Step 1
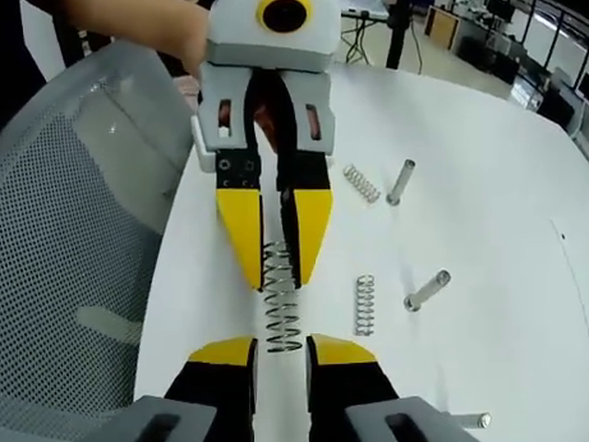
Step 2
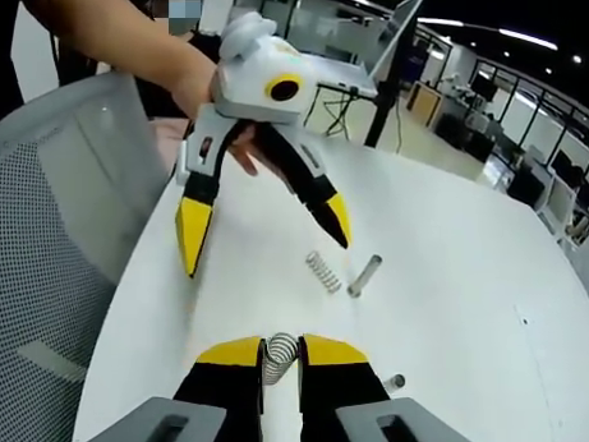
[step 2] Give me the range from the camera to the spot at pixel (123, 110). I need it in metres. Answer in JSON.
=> {"estimate_m": 0.257}
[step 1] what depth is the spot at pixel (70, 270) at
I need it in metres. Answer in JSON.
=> {"estimate_m": 0.164}
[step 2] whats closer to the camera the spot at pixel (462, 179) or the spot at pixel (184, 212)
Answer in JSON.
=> {"estimate": "spot at pixel (184, 212)"}
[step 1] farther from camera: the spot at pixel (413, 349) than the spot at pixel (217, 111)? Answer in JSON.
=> {"estimate": true}
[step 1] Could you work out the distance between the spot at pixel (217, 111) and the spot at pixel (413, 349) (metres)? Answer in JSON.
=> {"estimate_m": 0.227}
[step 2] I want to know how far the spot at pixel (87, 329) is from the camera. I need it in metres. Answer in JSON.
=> {"estimate_m": 0.183}
